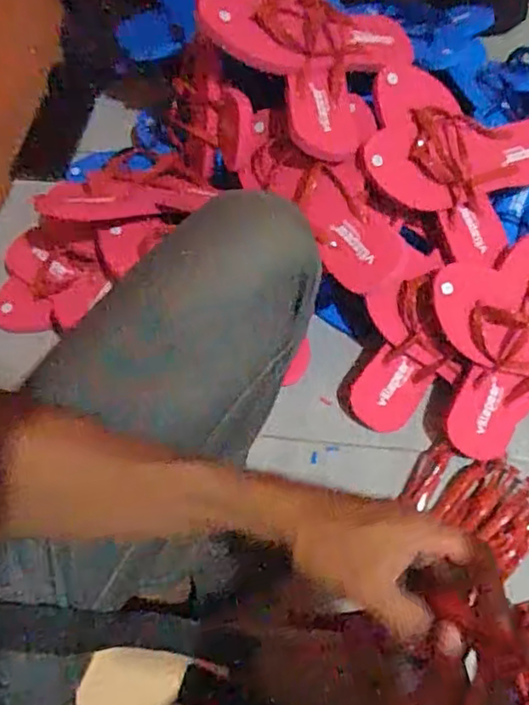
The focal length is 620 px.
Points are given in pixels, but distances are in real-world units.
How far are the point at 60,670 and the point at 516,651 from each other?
0.378 m

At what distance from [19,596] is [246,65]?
1.629ft

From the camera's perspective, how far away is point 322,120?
0.585 m

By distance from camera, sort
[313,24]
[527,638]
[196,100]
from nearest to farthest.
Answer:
[527,638]
[313,24]
[196,100]

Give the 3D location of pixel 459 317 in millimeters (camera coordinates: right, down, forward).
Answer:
(210, -38, 639)

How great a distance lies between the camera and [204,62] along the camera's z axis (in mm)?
637

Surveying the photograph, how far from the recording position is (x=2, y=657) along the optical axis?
1.287 ft

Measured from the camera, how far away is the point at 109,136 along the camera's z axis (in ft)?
2.830

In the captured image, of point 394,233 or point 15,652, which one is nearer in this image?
point 15,652

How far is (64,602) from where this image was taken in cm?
42.1

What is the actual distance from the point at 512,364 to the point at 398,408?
0.442ft

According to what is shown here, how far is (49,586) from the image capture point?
0.414 m

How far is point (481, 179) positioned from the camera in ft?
2.063

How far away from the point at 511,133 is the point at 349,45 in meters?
0.202

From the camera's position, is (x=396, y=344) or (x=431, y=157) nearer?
(x=431, y=157)

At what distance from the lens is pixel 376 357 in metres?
0.675

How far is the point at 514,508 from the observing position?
24.30 inches

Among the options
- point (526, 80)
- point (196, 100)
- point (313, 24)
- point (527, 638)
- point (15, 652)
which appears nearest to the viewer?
point (15, 652)

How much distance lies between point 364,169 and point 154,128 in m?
0.337

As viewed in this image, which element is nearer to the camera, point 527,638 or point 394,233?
point 527,638

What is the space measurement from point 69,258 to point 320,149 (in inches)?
13.21

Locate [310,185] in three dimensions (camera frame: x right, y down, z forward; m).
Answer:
(0.050, -0.178, 0.640)

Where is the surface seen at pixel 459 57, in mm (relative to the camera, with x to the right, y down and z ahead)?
(240, -365, 708)
